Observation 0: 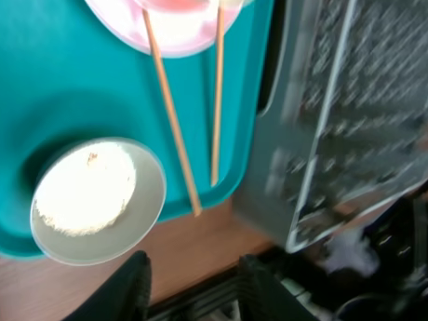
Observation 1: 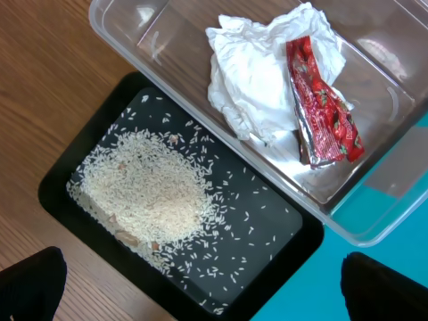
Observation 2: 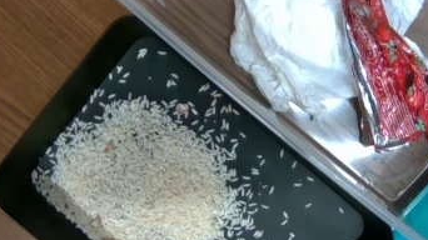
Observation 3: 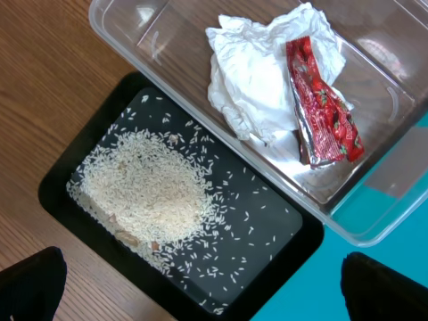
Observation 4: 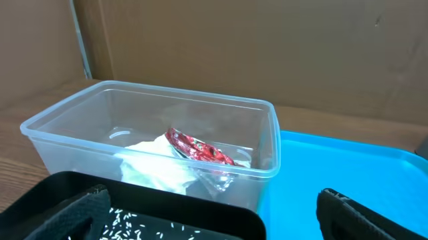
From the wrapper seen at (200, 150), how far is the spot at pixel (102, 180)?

133 mm

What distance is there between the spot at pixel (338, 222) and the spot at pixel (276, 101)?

543 mm

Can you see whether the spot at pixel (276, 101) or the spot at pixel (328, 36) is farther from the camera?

the spot at pixel (276, 101)

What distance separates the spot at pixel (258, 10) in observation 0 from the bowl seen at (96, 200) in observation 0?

271 mm

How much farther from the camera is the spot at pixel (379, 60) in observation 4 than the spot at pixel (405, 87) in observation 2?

215 mm

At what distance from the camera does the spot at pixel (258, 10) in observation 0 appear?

342 mm

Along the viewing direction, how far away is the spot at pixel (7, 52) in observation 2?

355 mm

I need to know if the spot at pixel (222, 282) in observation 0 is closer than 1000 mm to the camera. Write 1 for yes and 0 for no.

1

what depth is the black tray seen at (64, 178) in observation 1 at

341 mm

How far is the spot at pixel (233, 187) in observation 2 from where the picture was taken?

341 mm

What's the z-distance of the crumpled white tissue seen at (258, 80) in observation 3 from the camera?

301 mm

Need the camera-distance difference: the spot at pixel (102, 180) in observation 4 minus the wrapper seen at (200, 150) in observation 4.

-61 mm

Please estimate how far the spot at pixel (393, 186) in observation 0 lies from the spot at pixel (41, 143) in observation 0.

688 mm

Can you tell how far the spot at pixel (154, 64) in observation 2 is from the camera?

343 mm

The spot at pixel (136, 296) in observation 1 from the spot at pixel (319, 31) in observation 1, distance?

373 mm

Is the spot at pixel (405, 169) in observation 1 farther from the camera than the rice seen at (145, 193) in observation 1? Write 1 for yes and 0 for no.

0

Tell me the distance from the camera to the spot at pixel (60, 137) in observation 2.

353 mm

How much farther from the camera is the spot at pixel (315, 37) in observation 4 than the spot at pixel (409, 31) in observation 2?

175 mm

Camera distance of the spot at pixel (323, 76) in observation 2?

311 mm

